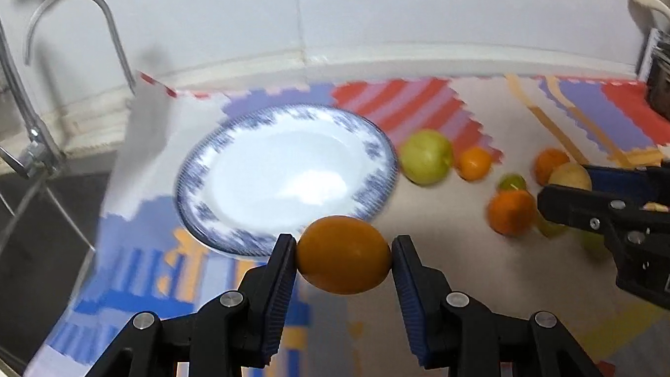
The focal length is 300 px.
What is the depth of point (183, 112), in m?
0.381
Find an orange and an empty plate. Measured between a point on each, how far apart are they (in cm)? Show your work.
Orange: at (344, 255), depth ≈ 10.5 cm
Empty plate: at (209, 171), depth ≈ 29.2 cm
Gap across the image ≈ 14.1 cm
Depth gap = 29.2 − 10.5 = 18.7 cm
Total distance = √(gap across the image² + depth gap²) = √(14.1² + 18.7²) = 23.4 cm
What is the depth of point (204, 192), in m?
0.269
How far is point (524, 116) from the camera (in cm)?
35.4
